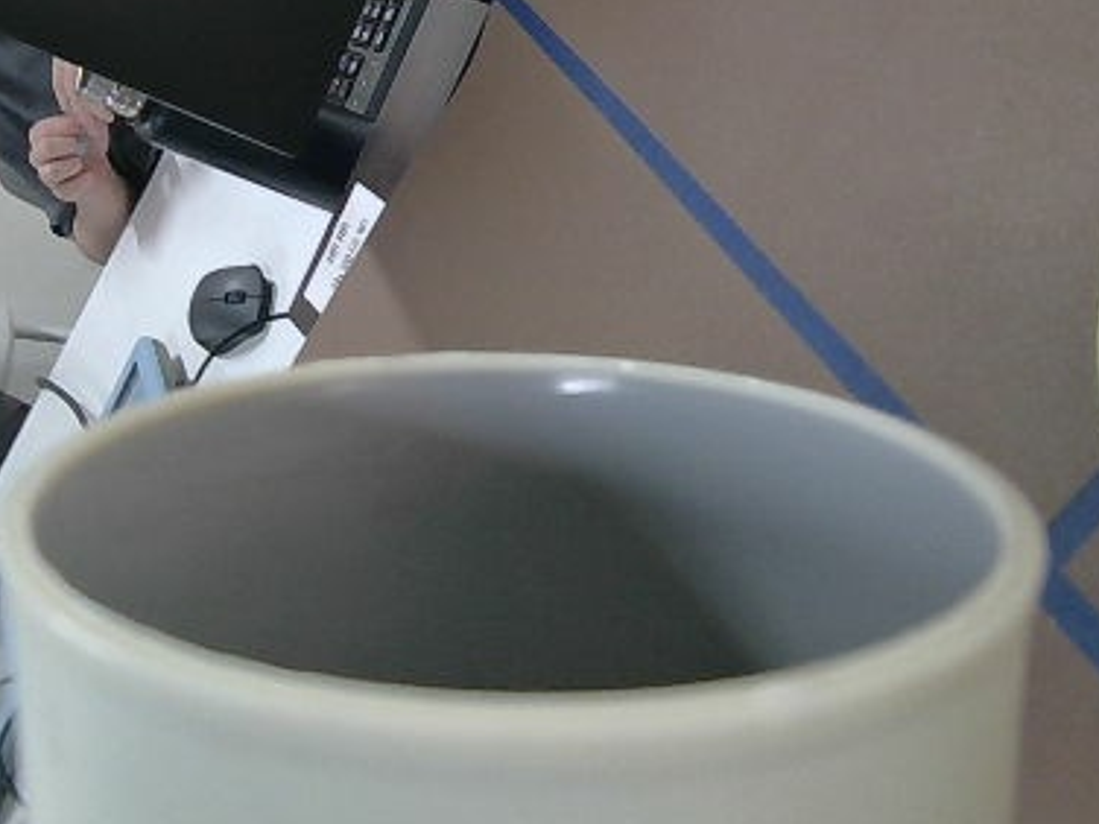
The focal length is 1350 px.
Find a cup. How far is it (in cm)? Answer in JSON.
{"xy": [448, 661], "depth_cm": 15.4}
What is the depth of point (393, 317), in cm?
66.7
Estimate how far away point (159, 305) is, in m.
1.289
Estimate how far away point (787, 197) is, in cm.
45.7
